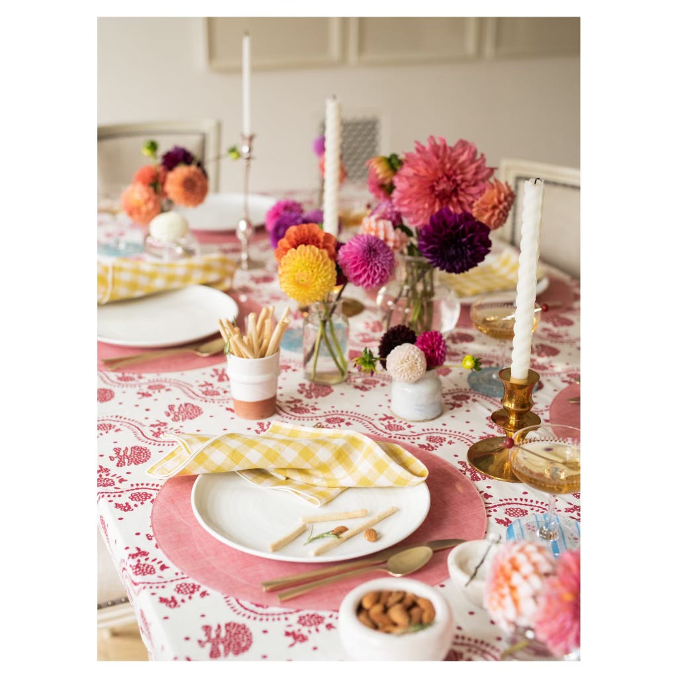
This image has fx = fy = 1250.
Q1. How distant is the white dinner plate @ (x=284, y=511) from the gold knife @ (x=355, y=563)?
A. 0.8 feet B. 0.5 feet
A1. B

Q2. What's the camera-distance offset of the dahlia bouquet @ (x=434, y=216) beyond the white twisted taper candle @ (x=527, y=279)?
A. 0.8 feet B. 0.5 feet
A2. A

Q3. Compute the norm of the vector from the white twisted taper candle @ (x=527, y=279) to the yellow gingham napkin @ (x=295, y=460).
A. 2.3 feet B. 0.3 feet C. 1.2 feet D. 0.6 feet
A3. C

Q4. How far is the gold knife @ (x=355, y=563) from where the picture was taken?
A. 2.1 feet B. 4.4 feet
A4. B

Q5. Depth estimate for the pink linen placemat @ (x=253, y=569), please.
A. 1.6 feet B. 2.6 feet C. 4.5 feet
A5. C

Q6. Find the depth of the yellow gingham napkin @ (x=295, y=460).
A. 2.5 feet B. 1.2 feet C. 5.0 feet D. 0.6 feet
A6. C

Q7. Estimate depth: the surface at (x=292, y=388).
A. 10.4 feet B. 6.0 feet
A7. B

